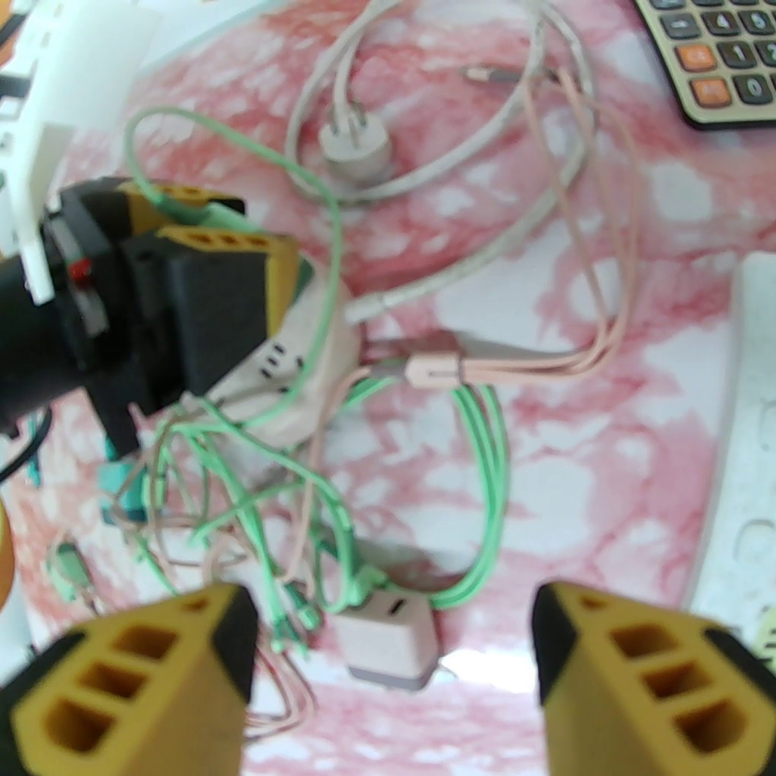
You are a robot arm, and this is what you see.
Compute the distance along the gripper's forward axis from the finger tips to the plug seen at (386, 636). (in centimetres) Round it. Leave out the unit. 6
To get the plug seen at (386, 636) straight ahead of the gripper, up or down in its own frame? down
